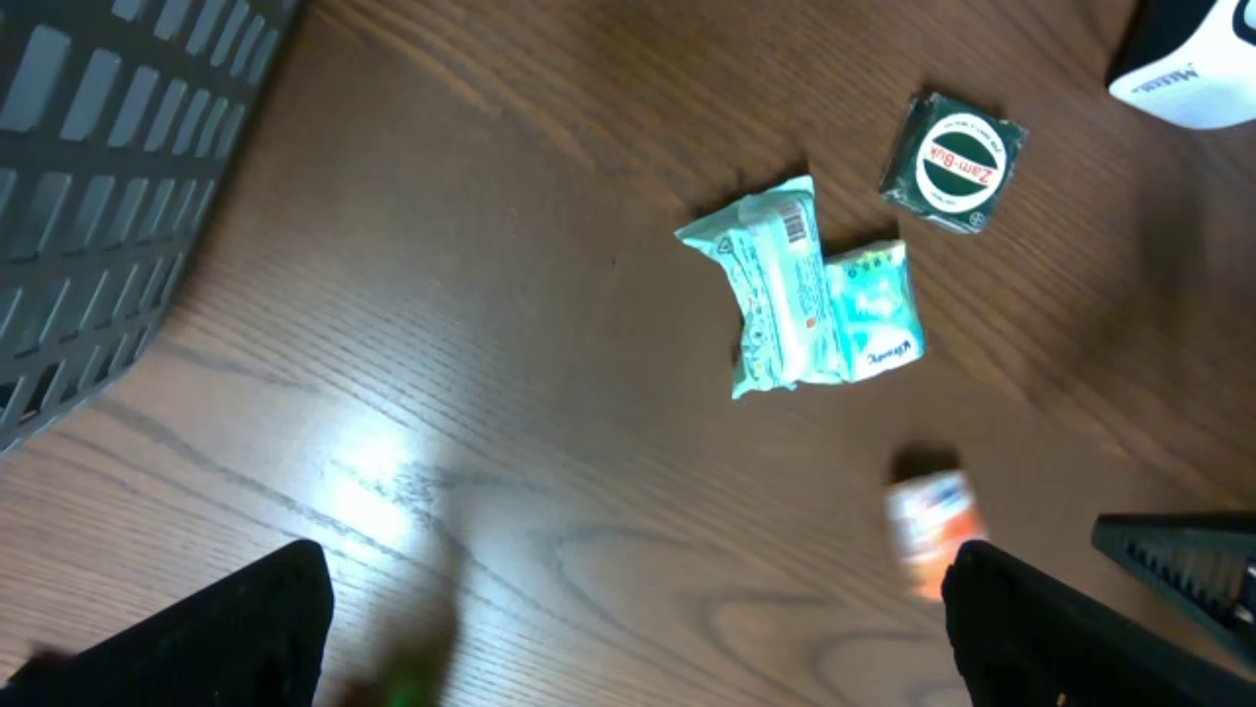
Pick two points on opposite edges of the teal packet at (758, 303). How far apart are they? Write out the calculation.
True span ≈ 10.7 cm
Endpoints: (743, 200), (772, 388)
Span in the image = √((772 - 743)² + (388 - 200)²) = 190 px
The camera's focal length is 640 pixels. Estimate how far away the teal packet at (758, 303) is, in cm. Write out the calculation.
Distance from the camera = focal length · true span / span in the image = 640 · 10.7 / 190 = 36.0 cm
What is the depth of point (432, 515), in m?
0.378
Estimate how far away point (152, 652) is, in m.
0.061
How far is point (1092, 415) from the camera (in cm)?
45.4
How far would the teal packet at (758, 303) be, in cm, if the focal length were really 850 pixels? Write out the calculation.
Distance from the camera = focal length · true span / span in the image = 850 · 10.7 / 190 = 47.9 cm
